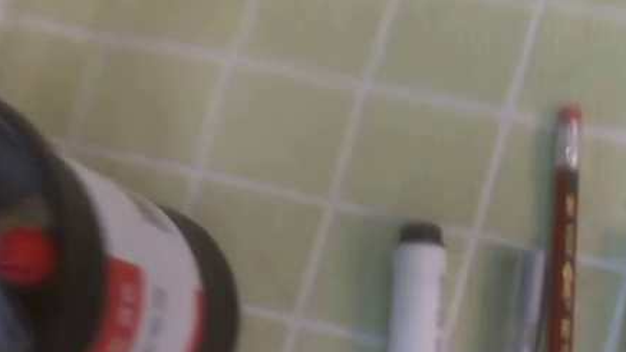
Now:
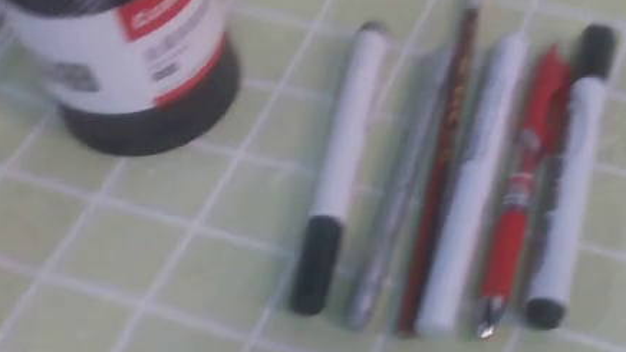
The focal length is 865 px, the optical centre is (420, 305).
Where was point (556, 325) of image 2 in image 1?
out of view
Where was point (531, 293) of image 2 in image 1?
out of view
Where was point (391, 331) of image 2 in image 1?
out of view
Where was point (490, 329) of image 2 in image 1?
out of view
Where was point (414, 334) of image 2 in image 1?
out of view
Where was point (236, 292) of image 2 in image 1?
out of view
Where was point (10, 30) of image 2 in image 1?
out of view
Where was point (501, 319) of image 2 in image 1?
out of view
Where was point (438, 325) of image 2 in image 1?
out of view
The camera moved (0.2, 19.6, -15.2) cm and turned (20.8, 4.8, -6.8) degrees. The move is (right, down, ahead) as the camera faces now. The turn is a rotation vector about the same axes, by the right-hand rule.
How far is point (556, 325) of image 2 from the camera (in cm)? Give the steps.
Same point in image 1: out of view, so can't triangulate
Depth by eye ~ 33.1 cm
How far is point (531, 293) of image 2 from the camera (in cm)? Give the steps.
Same point in image 1: out of view, so can't triangulate
Depth by eye ~ 32.9 cm
